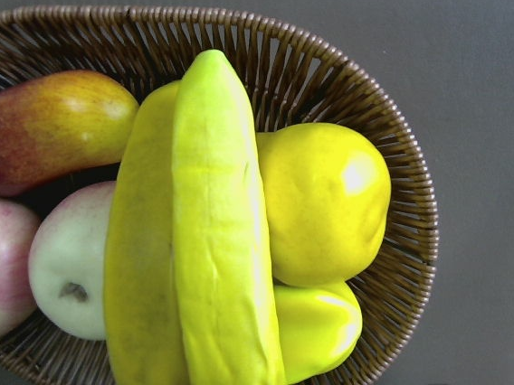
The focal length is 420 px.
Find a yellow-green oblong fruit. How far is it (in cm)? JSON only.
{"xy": [223, 272], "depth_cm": 15.2}
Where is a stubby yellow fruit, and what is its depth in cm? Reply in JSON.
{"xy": [325, 176], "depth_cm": 17.2}
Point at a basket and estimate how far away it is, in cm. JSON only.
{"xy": [299, 79], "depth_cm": 21.5}
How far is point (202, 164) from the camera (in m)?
0.164
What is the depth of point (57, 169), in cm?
21.8
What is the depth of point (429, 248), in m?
0.203
